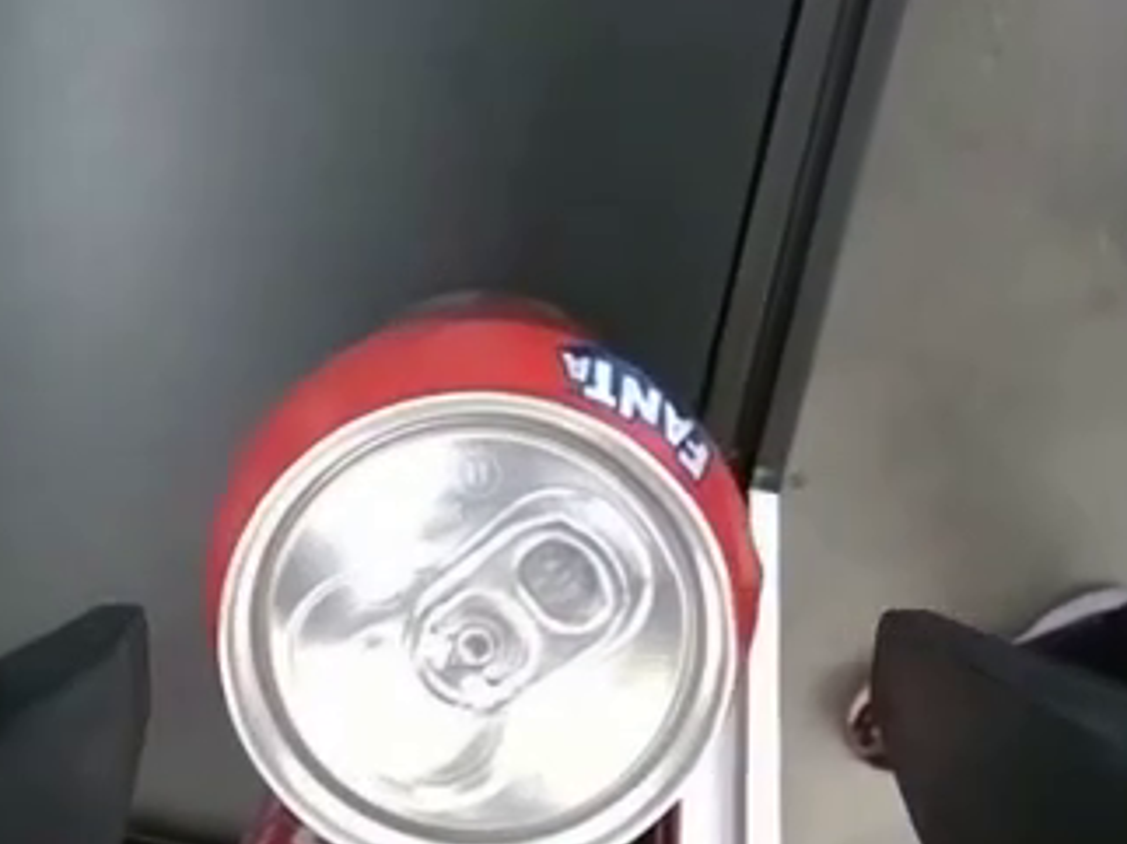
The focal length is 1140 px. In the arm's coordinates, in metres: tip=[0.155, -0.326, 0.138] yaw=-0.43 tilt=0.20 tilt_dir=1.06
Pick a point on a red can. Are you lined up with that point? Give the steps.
Red can: at (474, 635)
Spot straight below the gripper: (504, 638)
Gap right in the picture ≈ -0.003 m
Gap up in the picture ≈ 0.000 m
Picture right, in the arm's axes = (cos(yaw), sin(yaw)) = (cos(-0.43), sin(-0.43)) = (0.909, -0.417)
Picture up, in the arm's axes = (-sin(yaw), cos(yaw)) = (0.417, 0.909)
Move = gap right × picture right + gap up × picture up = -0.003 × (0.909, -0.417) + 0.000 × (0.417, 0.909) = (-0.003, 0.001) m
Goal = tip + move = (0.155, -0.326) + (-0.003, 0.001) = (0.152, -0.325) m
Length of the move = √((-0.003)² + 0.001²) = 0.003 m
Lined up (within 0.02 m)? 0.003 < 0.02, so yes
